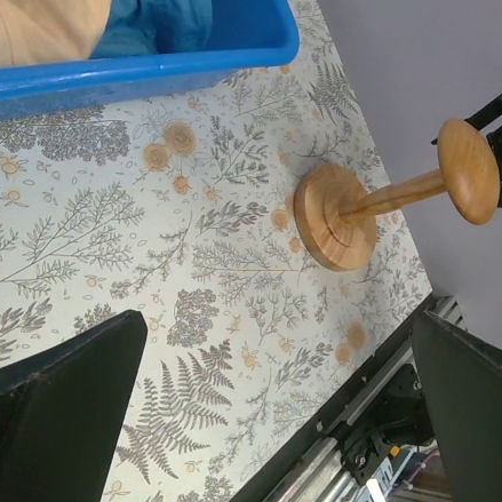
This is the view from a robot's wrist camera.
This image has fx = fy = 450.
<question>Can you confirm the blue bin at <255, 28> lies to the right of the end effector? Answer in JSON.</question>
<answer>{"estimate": false}</answer>
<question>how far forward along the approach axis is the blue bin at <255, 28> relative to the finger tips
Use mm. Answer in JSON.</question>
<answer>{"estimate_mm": 423}</answer>
